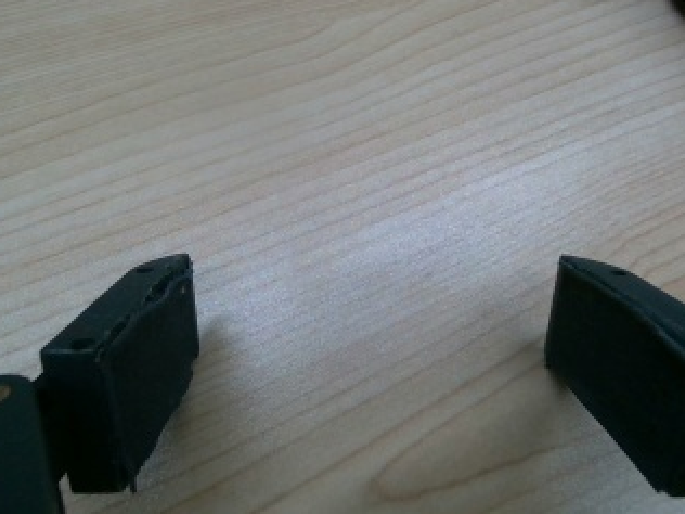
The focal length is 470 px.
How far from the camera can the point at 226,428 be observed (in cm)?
9.4

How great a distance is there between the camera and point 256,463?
9.1 cm

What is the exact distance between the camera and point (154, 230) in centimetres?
11.5

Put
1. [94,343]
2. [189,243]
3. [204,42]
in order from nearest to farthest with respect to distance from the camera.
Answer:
[94,343] → [189,243] → [204,42]

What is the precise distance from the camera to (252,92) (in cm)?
13.9

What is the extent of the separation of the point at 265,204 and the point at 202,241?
0.060 feet

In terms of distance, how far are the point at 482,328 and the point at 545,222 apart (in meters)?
0.035

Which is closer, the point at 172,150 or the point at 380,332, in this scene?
the point at 380,332

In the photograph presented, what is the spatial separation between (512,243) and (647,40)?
97 millimetres

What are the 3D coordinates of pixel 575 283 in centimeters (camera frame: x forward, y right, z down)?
(8.1, 4.0, 0.4)

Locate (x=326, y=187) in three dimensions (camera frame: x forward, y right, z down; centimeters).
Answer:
(12.3, -0.4, -1.8)

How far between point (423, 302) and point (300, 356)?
3.1 cm

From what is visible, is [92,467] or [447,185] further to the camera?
[447,185]

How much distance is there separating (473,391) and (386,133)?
7.3cm

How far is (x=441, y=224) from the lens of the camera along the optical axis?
0.391 ft

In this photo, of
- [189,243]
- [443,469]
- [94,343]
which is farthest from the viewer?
[189,243]

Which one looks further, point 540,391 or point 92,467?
point 540,391

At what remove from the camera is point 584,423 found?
3.82 inches

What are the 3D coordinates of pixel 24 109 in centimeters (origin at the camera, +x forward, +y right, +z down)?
(13.4, -9.3, -4.3)

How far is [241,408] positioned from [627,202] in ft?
0.356

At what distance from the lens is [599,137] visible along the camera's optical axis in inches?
5.31

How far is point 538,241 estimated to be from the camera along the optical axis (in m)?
0.117

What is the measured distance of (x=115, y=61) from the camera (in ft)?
0.473
